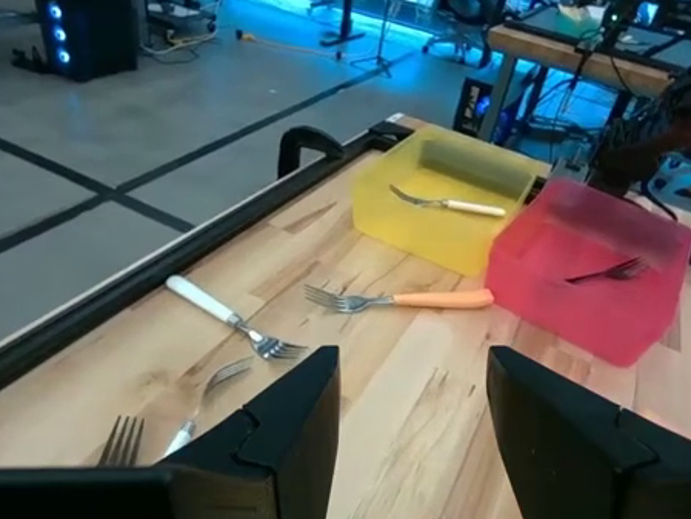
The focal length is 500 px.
Measured against the orange-handled fork seen at (x=460, y=299), the dark fork seen at (x=122, y=445) falls to the left in the image.
The vertical direction in the picture that takes the orange-handled fork seen at (x=460, y=299) to the dark fork seen at (x=122, y=445) is down.
toward the orange-handled fork seen at (x=460, y=299), the camera-relative depth direction for the dark fork seen at (x=122, y=445): farther
